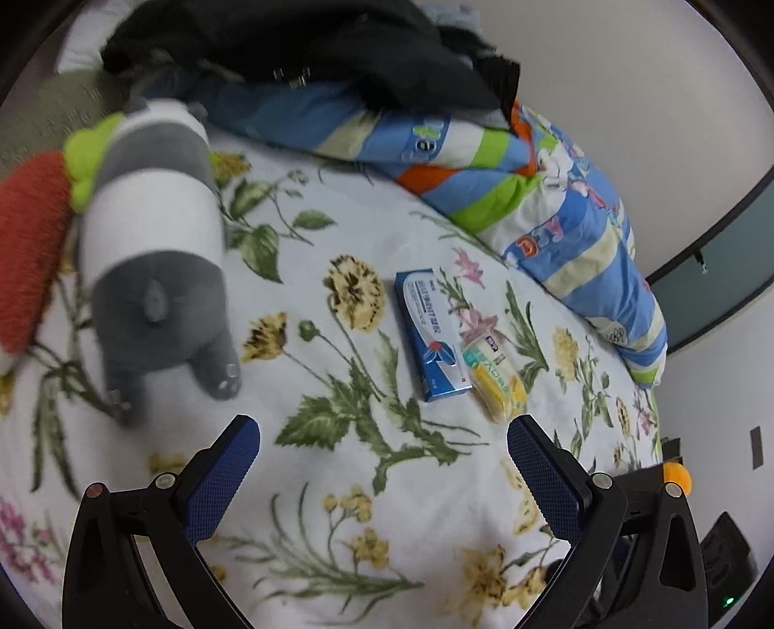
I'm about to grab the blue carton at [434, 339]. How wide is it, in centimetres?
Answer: around 4.6 cm
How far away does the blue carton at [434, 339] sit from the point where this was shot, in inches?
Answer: around 11.4 in
